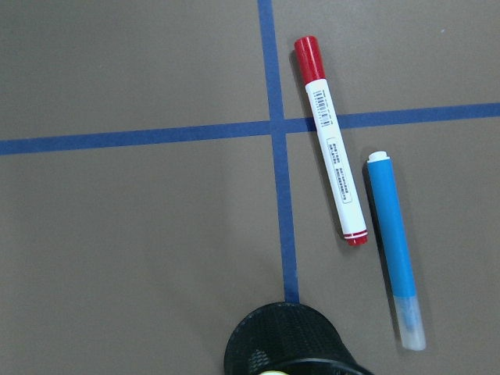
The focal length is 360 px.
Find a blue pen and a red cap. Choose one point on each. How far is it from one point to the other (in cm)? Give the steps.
Blue pen: at (380, 172), depth ≈ 23.9 cm
Red cap: at (308, 52), depth ≈ 24.1 cm
Offset across the image ≈ 9.3 cm
Depth offset = 24.1 − 23.9 = 0.2 cm
Total distance = √(offset across the image² + depth offset²) = √(9.3² + 0.2²) = 9.3 cm
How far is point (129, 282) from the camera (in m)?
0.243
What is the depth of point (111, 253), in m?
0.244
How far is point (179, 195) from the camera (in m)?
0.247
